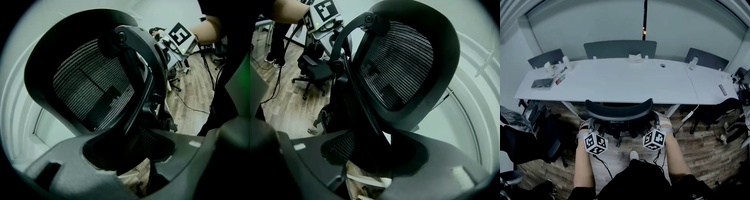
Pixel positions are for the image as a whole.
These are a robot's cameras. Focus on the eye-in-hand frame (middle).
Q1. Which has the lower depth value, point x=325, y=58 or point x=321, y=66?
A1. Point x=321, y=66 is nearer the lens.

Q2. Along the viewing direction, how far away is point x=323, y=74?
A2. Approximately 28.0 inches.

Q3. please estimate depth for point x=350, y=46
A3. That's 7.2 inches.

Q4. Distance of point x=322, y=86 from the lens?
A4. Roughly 41.1 inches.

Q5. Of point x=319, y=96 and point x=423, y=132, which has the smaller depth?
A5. Point x=423, y=132 is the nearer one.

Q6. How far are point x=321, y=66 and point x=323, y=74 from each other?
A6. Looks like 8.0 inches.

